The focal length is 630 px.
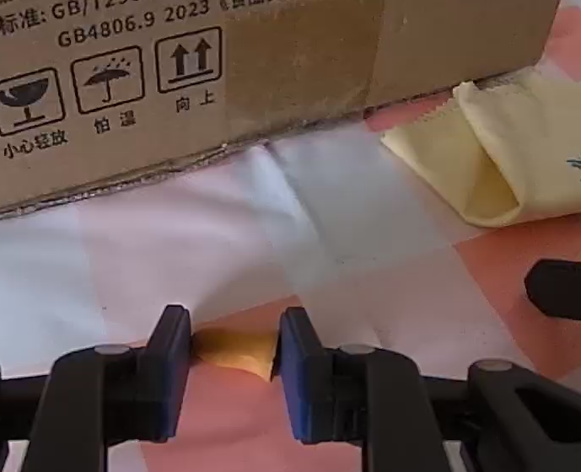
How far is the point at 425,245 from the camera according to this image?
0.656ft

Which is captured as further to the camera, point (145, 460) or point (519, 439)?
point (145, 460)

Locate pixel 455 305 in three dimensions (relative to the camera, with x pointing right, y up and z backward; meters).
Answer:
(0.050, -0.022, -0.186)

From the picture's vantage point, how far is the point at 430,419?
0.272 feet

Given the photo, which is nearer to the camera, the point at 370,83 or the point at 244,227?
the point at 244,227

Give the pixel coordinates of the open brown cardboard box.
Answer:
[227,78]

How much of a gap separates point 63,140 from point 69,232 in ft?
0.10

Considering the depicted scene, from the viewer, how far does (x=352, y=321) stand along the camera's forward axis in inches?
7.06

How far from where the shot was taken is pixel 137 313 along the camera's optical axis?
0.573ft

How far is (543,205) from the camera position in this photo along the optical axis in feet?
0.66

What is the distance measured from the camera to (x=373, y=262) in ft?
0.64

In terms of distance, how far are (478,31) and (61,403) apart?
0.20 m

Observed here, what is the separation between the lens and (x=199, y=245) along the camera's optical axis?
192mm

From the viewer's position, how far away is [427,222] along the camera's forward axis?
206 millimetres

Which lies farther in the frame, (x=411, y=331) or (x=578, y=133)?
(x=578, y=133)

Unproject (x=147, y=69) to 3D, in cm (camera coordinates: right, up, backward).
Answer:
(-4.1, 4.7, -17.1)

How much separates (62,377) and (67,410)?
0.01 metres

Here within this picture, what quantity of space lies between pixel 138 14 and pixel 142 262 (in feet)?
0.24
